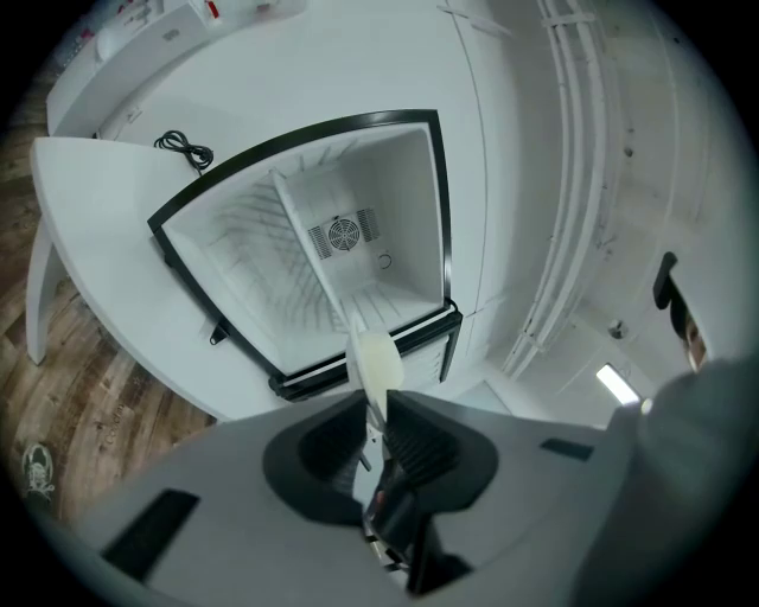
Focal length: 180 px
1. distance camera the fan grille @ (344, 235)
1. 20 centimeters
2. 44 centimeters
2
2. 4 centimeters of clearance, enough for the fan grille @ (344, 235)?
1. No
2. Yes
1
